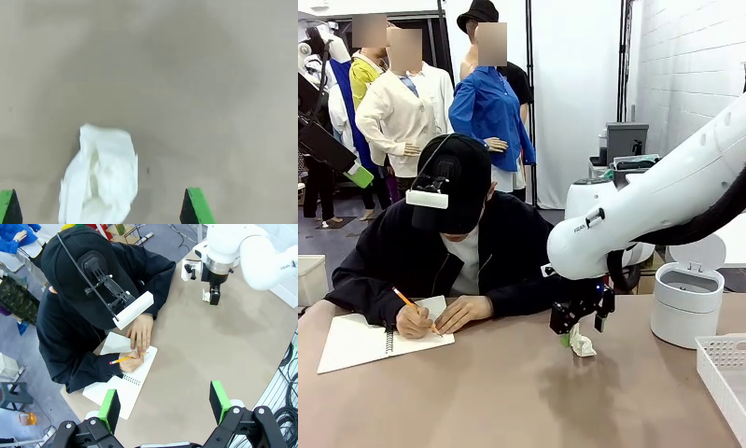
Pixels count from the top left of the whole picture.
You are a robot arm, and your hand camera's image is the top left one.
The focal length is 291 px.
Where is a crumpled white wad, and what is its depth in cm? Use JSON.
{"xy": [99, 180], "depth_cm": 15.3}
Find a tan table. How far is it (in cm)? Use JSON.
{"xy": [246, 49], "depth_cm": 14.8}
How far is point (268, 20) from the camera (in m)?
0.14
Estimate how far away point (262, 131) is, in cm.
16.9
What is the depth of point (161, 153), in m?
0.17
